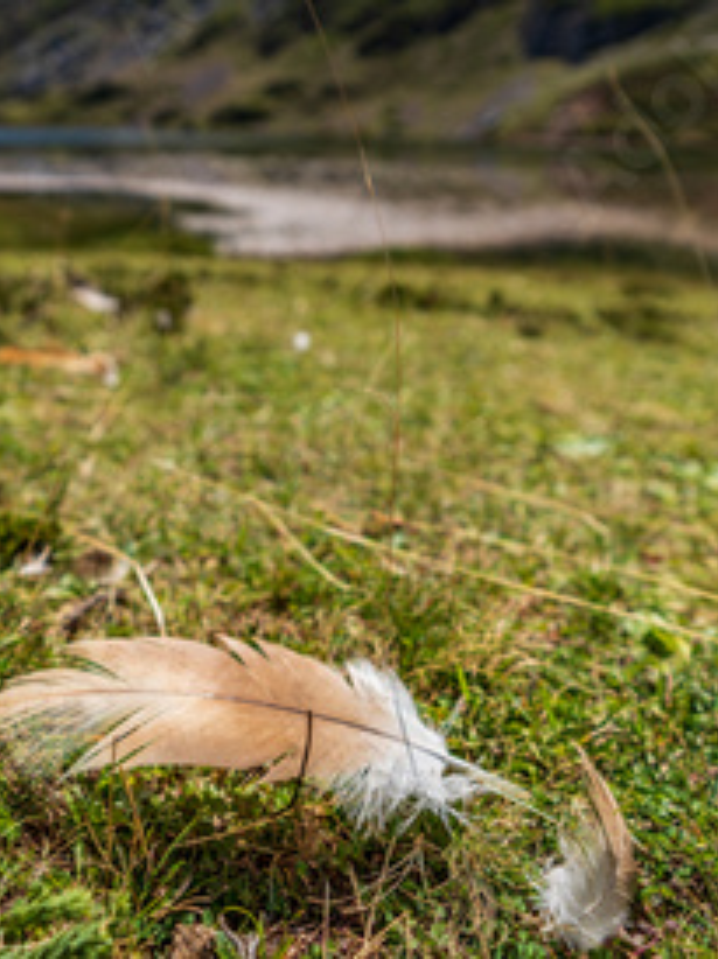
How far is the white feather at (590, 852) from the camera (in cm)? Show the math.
Opposite edges: (599, 772), (550, 934)
True size ≈ 4.0 cm
Size in the image = √((599 − 550)² + (934 − 772)²) = 169 px
Focal length ≈ 970 px
Distance = focal length × true size ÷ size in the image = 970 × 4.0 ÷ 169 = 23.0 cm
